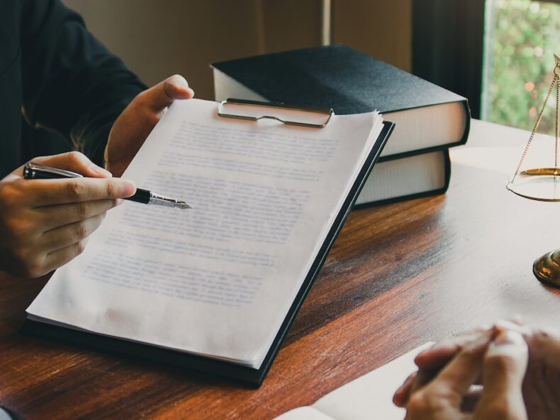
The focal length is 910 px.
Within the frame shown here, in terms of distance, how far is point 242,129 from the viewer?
1.16m

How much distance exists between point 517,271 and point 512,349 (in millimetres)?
460

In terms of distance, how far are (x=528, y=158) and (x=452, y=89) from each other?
1.26m

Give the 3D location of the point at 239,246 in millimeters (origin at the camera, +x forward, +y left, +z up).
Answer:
(1041, 46, -42)

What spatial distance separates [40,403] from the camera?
87 centimetres

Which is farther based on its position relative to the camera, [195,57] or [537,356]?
[195,57]

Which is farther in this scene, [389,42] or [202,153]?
[389,42]

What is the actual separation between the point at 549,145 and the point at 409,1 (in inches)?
48.4

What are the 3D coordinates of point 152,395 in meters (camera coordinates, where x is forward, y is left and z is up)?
(0.89, 0.13, -0.18)

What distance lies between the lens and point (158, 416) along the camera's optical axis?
853 millimetres

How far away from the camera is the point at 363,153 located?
3.56 feet

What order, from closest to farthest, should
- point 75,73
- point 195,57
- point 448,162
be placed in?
point 448,162 → point 75,73 → point 195,57

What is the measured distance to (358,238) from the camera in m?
1.26

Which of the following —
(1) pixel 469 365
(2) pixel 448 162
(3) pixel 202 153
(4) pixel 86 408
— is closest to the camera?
(1) pixel 469 365

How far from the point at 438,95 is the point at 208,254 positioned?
508 mm

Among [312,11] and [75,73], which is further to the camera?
[312,11]

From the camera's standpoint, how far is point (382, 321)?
3.36ft

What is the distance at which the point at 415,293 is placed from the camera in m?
1.09

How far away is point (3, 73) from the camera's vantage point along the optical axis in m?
1.69

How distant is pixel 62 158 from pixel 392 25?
1.89 metres

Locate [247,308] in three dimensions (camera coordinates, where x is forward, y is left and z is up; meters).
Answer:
(0.98, 0.03, -0.11)

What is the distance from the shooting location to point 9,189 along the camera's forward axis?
97cm

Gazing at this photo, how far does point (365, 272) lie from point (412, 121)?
0.92ft
